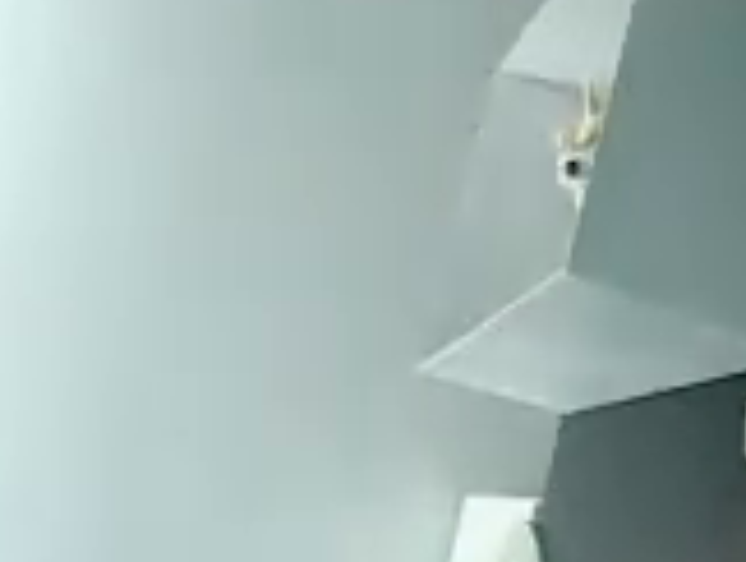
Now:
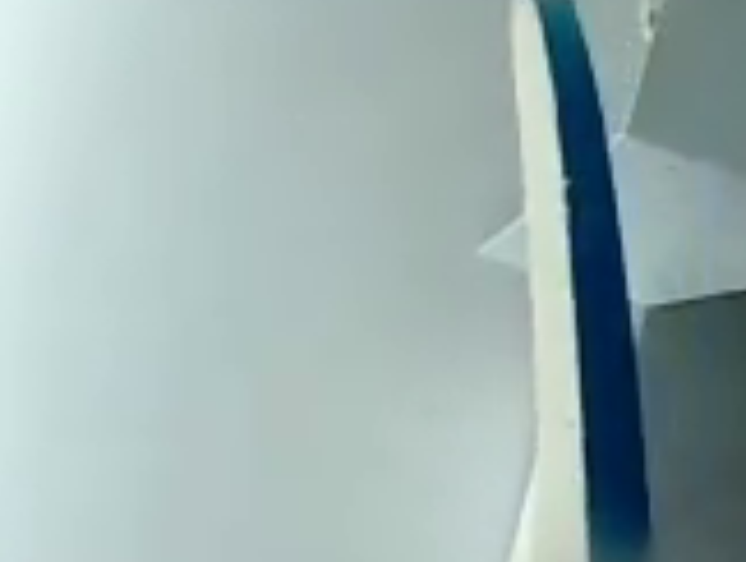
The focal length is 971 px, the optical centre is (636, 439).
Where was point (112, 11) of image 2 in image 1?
[45, 137]
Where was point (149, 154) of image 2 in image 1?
[81, 278]
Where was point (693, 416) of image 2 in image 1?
[610, 504]
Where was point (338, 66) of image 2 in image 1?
[257, 196]
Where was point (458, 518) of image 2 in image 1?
out of view
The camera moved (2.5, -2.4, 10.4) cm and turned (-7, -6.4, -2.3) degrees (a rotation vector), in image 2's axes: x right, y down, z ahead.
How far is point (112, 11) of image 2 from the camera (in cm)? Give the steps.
Same point in image 1: (45, 137)
Lens distortion: too large to triangulate
Depth ≈ 131.3 cm
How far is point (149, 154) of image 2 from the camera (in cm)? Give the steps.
Same point in image 1: (81, 278)
Lens distortion: too large to triangulate
Depth ≈ 136.6 cm
